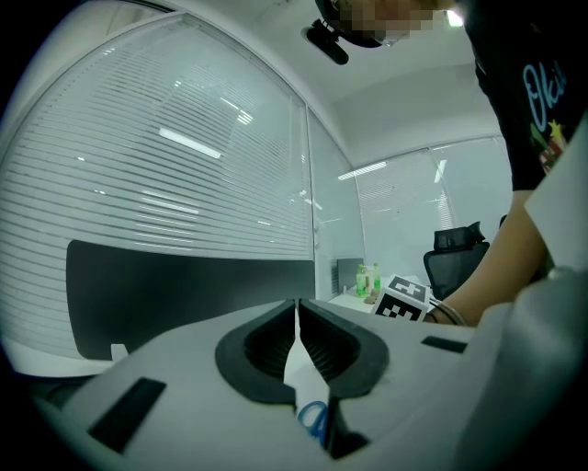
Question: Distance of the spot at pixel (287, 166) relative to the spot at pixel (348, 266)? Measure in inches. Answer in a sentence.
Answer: The distance separating the spot at pixel (348, 266) and the spot at pixel (287, 166) is roughly 33.4 in.

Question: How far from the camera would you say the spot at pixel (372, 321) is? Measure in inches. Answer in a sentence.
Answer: The distance from the camera to the spot at pixel (372, 321) comes out to 2.5 in.

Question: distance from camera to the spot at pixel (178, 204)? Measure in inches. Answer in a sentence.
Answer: The photo places the spot at pixel (178, 204) at a depth of 11.2 in.

